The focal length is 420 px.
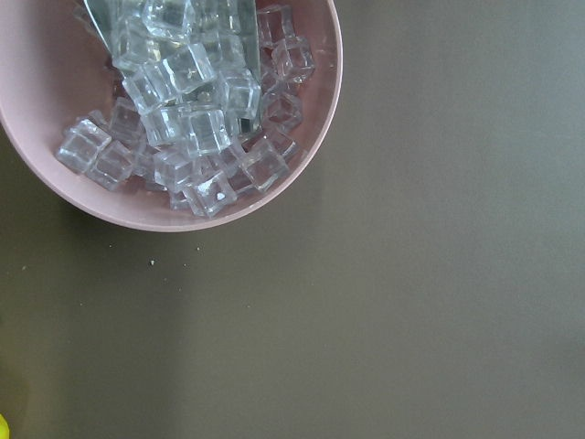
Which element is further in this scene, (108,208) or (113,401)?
(113,401)

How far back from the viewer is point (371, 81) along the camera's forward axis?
1.123 ft

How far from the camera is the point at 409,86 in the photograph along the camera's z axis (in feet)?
1.130

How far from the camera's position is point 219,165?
0.861 feet

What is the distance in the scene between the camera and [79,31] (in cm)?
28.9

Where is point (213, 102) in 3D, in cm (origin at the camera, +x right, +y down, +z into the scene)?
(-4.7, -6.8, 25.0)

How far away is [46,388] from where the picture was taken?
0.332 meters

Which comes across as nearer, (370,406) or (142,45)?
(142,45)

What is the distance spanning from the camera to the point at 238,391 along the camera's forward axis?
1.123ft

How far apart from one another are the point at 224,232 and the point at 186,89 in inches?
5.00

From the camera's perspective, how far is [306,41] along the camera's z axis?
283 mm

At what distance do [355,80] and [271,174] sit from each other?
0.427 feet

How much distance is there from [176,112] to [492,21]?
271 millimetres

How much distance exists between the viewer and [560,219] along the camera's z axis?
35.5cm

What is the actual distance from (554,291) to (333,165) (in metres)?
0.216

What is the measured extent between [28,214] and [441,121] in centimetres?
33.7

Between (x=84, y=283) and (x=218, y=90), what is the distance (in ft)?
0.636

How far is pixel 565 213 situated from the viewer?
35.5cm

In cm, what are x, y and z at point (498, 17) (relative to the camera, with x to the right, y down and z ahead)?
(16.9, -16.5, 34.8)

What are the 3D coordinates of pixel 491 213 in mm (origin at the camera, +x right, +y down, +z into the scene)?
(164, -4, 352)
